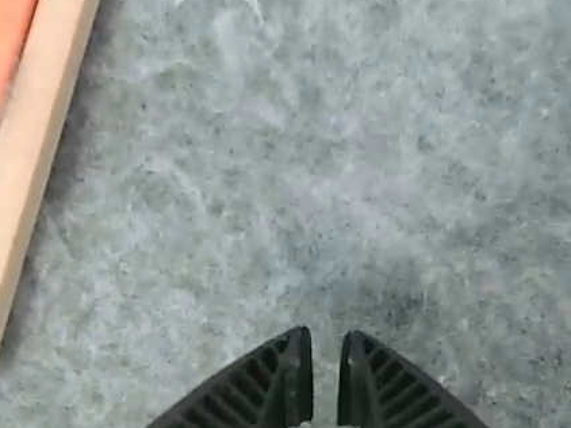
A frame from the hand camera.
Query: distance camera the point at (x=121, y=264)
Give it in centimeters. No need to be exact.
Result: Roughly 16 cm.
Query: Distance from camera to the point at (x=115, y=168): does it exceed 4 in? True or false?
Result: True.
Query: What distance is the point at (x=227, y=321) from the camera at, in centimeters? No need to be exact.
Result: Roughly 15 cm.
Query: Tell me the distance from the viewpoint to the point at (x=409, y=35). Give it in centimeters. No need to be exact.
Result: Roughly 17 cm.
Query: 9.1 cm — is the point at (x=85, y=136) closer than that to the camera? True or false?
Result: False.
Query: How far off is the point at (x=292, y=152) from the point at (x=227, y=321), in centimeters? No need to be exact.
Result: Roughly 5 cm.
